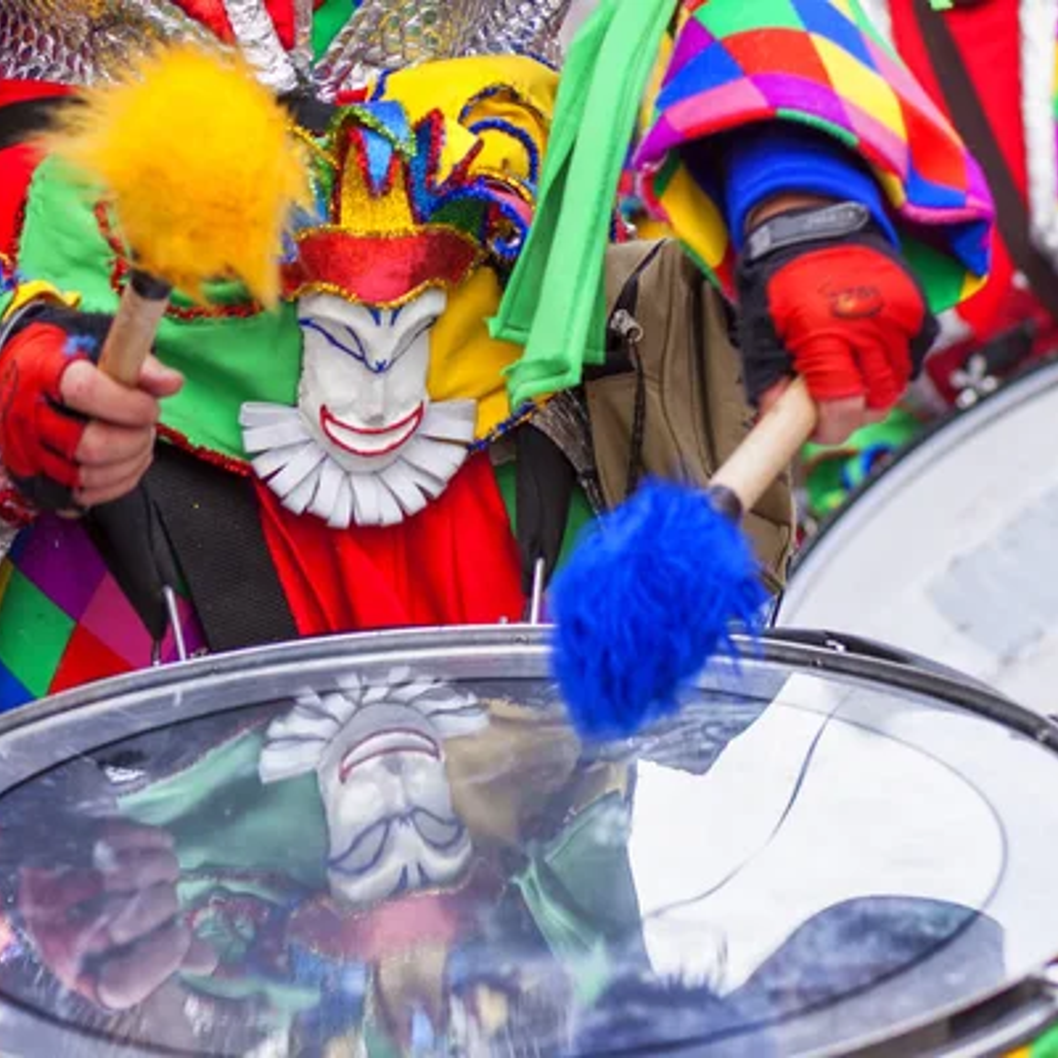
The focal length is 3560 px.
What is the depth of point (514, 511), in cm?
216.9
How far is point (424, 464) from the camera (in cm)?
211.7
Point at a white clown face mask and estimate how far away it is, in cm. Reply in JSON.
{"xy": [361, 416], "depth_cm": 209.6}
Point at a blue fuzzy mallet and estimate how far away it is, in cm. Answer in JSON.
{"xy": [667, 583], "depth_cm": 166.2}
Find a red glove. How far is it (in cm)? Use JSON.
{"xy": [834, 326], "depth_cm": 178.7}
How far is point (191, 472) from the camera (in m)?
2.130
